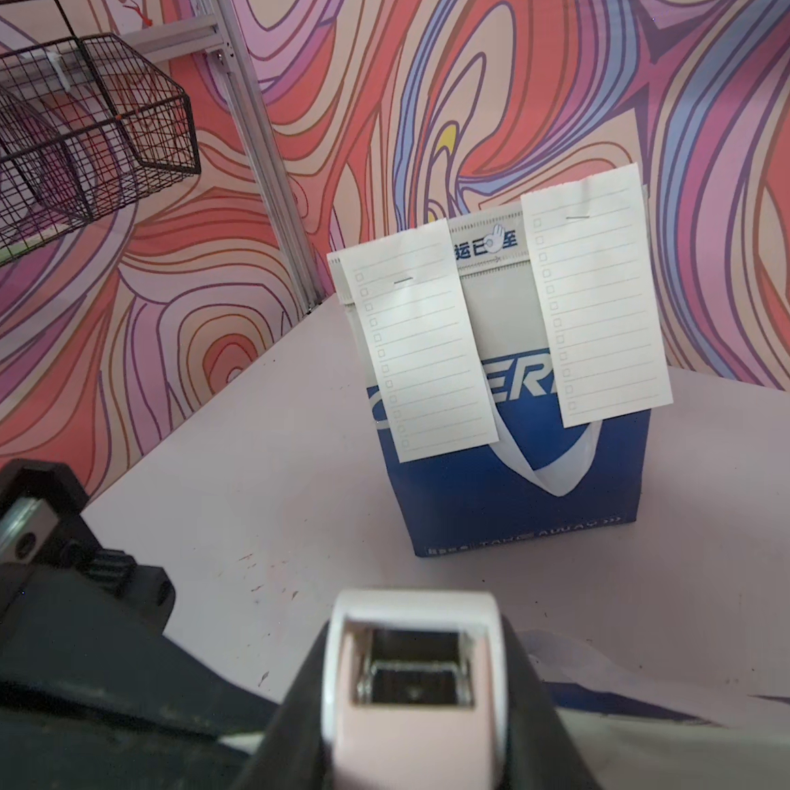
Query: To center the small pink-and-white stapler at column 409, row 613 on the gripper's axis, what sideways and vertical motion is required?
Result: left by 0.2 cm, up by 2.5 cm
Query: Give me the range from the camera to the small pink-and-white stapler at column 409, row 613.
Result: 7.2 cm
